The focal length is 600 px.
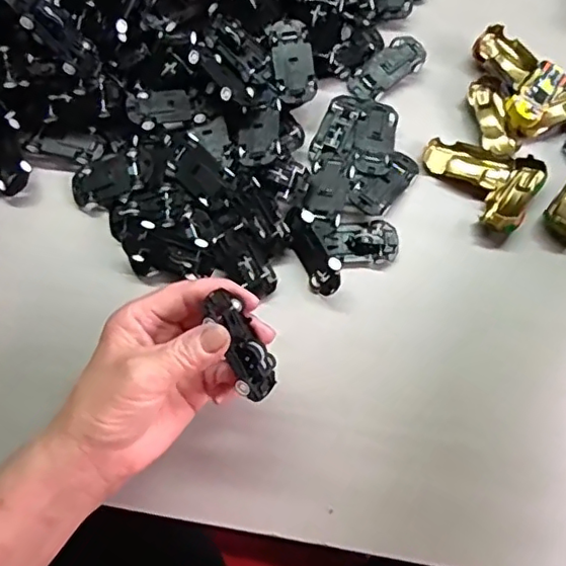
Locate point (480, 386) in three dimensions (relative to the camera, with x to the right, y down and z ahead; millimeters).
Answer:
(129, 67, 401)

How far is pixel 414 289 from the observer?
42.6 centimetres

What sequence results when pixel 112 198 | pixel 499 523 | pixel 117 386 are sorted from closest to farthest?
pixel 117 386 < pixel 499 523 < pixel 112 198

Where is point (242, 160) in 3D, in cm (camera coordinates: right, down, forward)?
(-2.9, -8.7, 41.9)

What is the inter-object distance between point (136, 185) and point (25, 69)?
11.2 centimetres

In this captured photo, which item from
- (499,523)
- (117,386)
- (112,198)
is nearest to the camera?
(117,386)

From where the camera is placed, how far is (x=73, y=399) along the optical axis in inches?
12.77

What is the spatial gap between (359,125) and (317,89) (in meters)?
0.043

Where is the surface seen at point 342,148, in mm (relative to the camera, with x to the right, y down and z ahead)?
(45, -101, 442)

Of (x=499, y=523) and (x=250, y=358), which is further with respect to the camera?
(x=499, y=523)

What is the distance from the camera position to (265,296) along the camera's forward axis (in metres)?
0.419

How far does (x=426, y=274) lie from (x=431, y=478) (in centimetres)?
13.5

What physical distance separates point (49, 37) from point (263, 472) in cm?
32.1

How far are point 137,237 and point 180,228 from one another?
31 mm

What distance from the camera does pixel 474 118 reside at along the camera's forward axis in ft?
1.522

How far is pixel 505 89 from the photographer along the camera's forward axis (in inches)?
18.07

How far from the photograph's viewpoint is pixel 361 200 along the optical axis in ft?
1.391

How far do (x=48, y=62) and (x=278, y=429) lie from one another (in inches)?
11.70

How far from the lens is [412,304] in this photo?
1.386 feet

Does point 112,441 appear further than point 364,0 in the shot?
No

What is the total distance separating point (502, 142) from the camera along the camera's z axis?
0.454 meters

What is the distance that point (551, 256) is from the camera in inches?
16.95

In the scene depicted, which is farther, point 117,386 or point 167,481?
point 167,481
